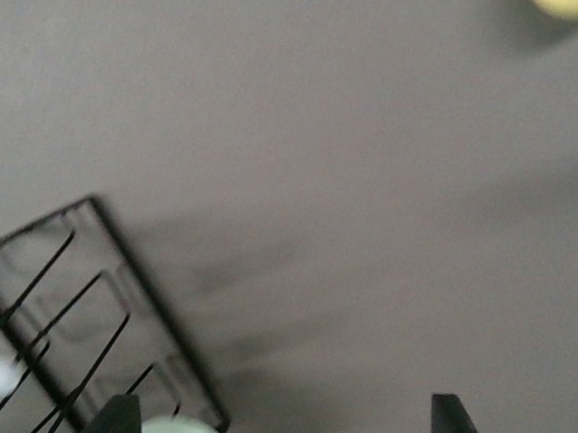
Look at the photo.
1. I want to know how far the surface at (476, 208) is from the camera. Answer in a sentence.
It's about 36.5 cm away.
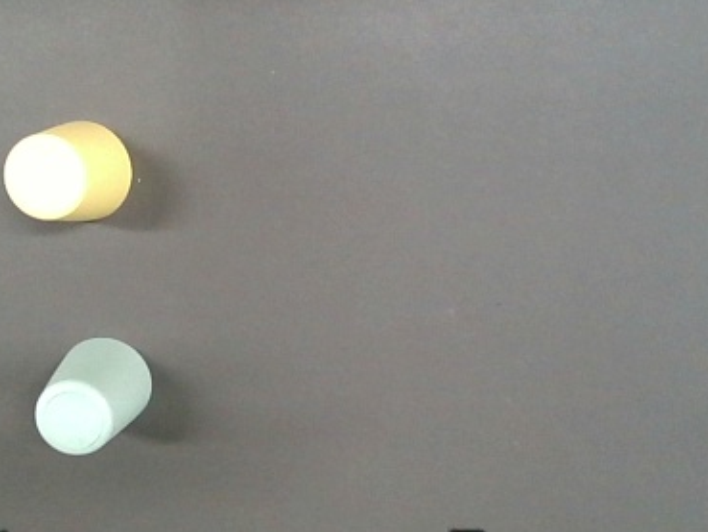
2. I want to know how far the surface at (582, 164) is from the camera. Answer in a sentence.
It's about 57.3 cm away.
